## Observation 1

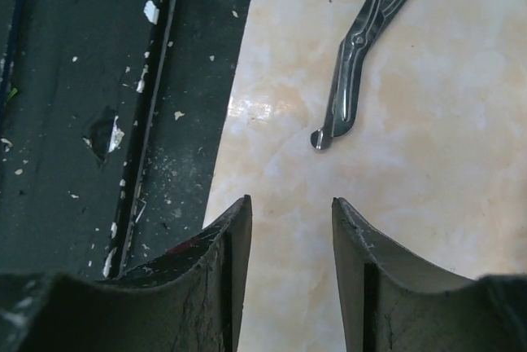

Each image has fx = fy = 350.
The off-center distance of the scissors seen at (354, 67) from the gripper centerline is 1.2 inches right.
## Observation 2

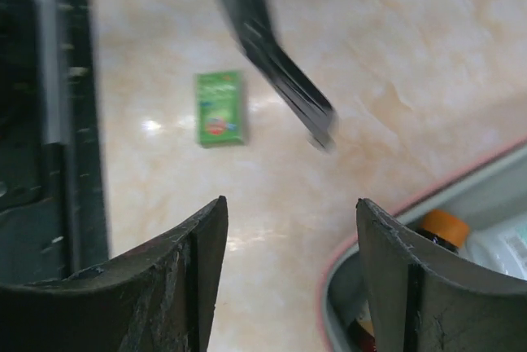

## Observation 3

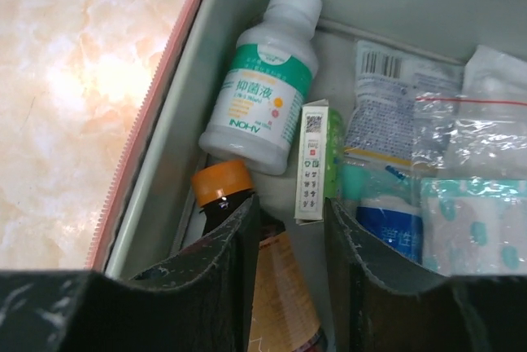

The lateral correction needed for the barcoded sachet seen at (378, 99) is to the right.
